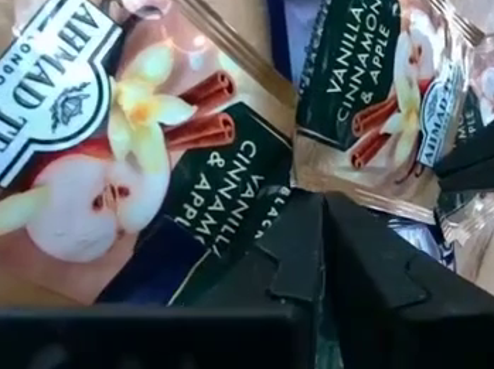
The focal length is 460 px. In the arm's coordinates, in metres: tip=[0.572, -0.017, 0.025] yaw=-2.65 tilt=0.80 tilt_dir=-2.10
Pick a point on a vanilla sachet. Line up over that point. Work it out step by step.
Vanilla sachet: pixel (388, 61)
Where the gripper would land: (302, 211)
Gap right in the picture ≈ 0.013 m
Gap up in the picture ≈ 0.037 m
Picture right, in the arm's axes = (cos(yaw), sin(yaw)) = (cos(-2.65), sin(-2.65)) = (-0.882, -0.472)
Picture up, in the arm's axes = (-sin(yaw), cos(yaw)) = (0.472, -0.882)
Move = gap right · picture right + gap up · picture up = 0.013 · (-0.882, -0.472) + 0.037 · (0.472, -0.882) = (0.006, -0.039) m
New position = tip + move = (0.572, -0.017) + (0.006, -0.039) = (0.578, -0.056) m
Distance to move = √(0.006² + (-0.039)²) = 0.039 m
Already lined up (within 0.02 m)? 0.039 ≥ 0.02, so no
